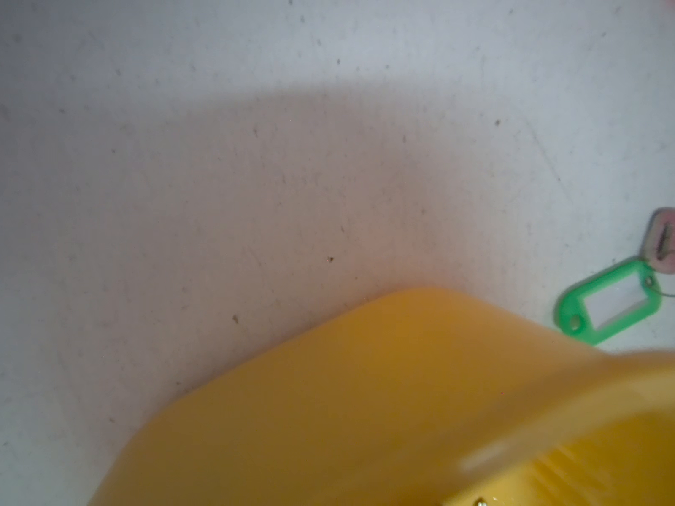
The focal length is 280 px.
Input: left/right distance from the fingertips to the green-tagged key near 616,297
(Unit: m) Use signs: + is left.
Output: -0.126
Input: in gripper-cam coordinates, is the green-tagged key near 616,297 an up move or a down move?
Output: up
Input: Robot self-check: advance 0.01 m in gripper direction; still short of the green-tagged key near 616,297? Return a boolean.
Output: true
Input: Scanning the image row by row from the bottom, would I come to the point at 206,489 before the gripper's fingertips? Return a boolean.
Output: true
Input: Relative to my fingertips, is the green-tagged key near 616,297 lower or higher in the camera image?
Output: higher
